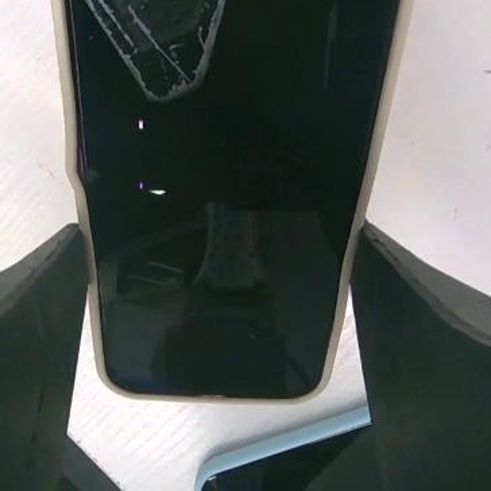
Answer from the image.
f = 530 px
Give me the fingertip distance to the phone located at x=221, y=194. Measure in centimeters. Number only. 2.1
